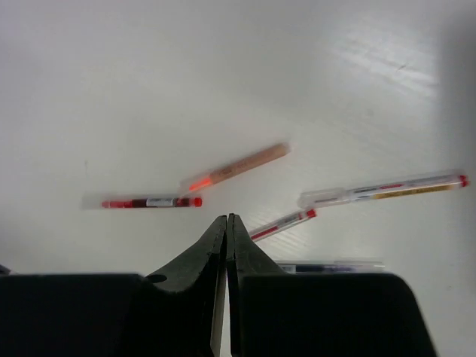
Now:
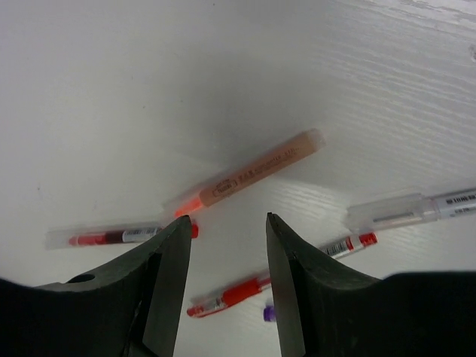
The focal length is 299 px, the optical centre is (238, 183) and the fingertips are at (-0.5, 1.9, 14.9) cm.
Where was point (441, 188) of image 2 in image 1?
[354, 185]
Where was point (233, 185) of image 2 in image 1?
[232, 171]
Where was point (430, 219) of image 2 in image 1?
[346, 202]
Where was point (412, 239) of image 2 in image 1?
[336, 213]
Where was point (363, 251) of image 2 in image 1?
[308, 221]
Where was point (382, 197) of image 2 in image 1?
[321, 187]
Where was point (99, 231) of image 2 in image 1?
[127, 198]
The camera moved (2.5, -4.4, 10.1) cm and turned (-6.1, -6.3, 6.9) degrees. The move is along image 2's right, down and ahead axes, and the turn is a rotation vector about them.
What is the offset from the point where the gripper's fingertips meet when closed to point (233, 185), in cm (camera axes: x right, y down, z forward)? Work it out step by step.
In image 1: (232, 171)
Lens distortion: small
Corrected for the turn = (232, 171) rotated by (6.1, 6.3, -6.9) degrees = (262, 138)
Shift in y = 138 − 185 = -47 px
Pixels from centre = 138 − 183 = -45 px
Depth = (focal length × move down − pixels from centre × move ahead) ÷ shift = (299 × (-4.4) − (-45) × 10.1) ÷ (-47) = (-1315.6 − (-454.5)) ÷ (-47) = -861.1 ÷ (-47) = 18.3 cm
Right of the camera = (x − centre x) × depth ÷ focal length = (233 − 238) × 18.3 ÷ 299 = -0.3 cm
Down from the camera = (y − centre y) × depth ÷ focal length = (185 − 183) × 18.3 ÷ 299 = 0.1 cm
From the fingertips = (right, down, depth) − fingertips = (-0.3, 0.1, 18.3) − (-0.5, 1.9, 14.9) = (0.2, -1.8, 3.4) cm
Between the fingers? no
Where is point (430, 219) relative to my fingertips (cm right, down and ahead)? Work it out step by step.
In image 1: (346, 202)
Lens distortion: small
Corrected for the turn = (346, 202) rotated by (6.1, 6.3, -6.9) degrees = (385, 155)
Shift in y = 155 − 219 = -64 px
Pixels from centre = 155 − 183 = -28 px
Depth = (focal length × move down − pixels from centre × move ahead) ÷ shift = (299 × (-4.4) − (-28) × 10.1) ÷ (-64) = (-1315.6 − (-282.8)) ÷ (-64) = -1032.8 ÷ (-64) = 16.1 cm
Right of the camera = (x − centre x) × depth ÷ focal length = (430 − 238) × 16.1 ÷ 299 = 10.3 cm
Down from the camera = (y − centre y) × depth ÷ focal length = (219 − 183) × 16.1 ÷ 299 = 1.9 cm
From the fingertips = (right, down, depth) − fingertips = (10.3, 1.9, 16.1) − (-0.5, 1.9, 14.9) = (10.8, 0.0, 1.2) cm
Between the fingers? no
